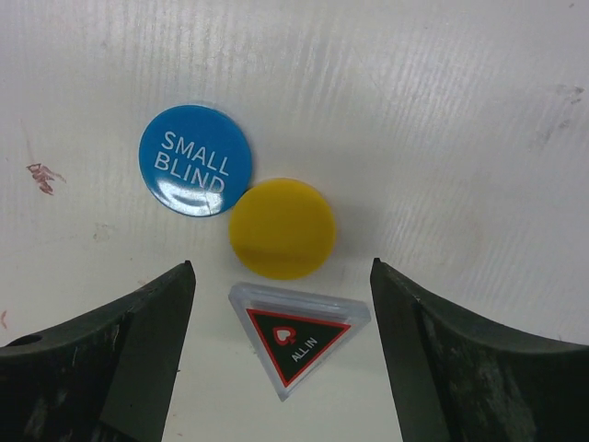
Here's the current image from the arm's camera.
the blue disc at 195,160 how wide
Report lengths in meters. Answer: roughly 0.051 meters
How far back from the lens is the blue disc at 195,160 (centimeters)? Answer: Maybe 16.0 centimeters.
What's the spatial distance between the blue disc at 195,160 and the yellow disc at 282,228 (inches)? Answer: Around 2.0 inches, point to point.
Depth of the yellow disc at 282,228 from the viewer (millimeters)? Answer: Maybe 171 millimeters.
